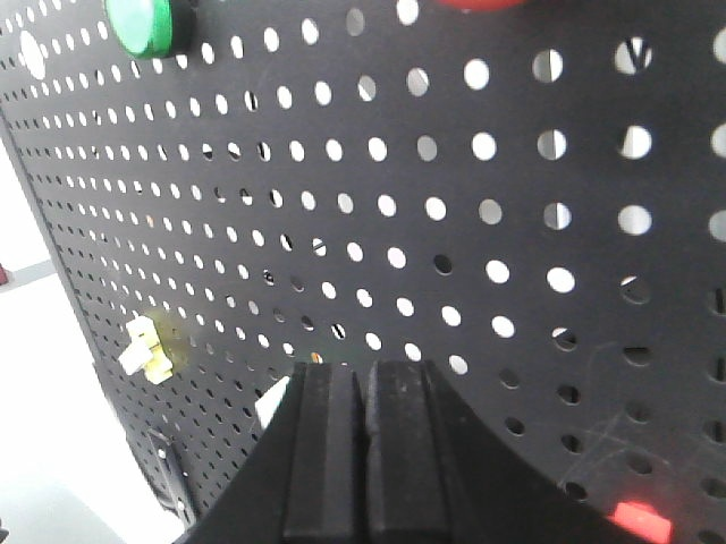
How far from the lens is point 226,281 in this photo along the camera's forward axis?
24.1cm

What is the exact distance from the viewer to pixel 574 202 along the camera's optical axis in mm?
130

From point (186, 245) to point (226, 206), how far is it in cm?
4.6

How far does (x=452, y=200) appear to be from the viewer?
0.149m

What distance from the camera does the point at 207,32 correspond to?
0.603 feet

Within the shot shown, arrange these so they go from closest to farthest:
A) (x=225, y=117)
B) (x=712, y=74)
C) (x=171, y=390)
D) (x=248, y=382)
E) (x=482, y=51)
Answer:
(x=712, y=74), (x=482, y=51), (x=225, y=117), (x=248, y=382), (x=171, y=390)

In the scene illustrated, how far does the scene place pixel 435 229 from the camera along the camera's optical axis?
15.6cm

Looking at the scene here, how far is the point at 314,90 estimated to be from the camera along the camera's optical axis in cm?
16.5

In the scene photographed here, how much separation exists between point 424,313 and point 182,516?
0.324 metres

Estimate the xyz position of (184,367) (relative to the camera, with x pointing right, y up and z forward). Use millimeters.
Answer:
(-98, -62, 308)

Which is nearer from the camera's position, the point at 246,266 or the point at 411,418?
the point at 411,418

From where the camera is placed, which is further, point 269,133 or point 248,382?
point 248,382

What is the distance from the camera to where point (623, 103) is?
0.115m

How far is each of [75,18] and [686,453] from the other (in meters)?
0.269

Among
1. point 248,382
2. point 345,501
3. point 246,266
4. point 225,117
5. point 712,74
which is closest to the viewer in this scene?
point 345,501

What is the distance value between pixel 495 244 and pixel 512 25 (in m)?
0.053

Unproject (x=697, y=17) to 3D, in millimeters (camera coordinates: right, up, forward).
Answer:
(59, 42, 100)

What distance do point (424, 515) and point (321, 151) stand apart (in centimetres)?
12.0

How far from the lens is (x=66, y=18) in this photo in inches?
9.58

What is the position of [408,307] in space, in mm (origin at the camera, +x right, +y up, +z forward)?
(14, -17, 175)

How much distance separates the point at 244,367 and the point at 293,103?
13.7cm

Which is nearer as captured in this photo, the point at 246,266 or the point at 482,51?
the point at 482,51

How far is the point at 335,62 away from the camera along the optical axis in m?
0.156
